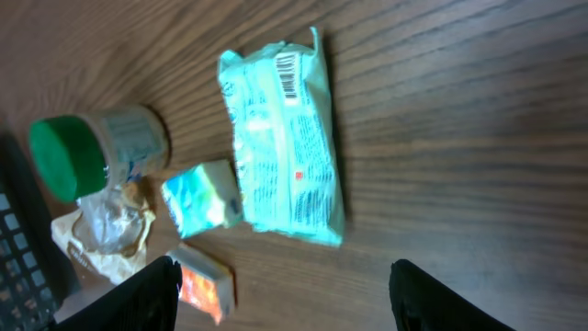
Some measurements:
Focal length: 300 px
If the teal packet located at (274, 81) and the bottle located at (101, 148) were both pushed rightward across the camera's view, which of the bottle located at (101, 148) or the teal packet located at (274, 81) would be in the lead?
The teal packet.

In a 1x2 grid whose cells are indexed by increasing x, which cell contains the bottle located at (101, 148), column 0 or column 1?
Column 0.

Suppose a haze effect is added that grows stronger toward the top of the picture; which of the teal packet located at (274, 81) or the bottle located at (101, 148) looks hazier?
The teal packet.

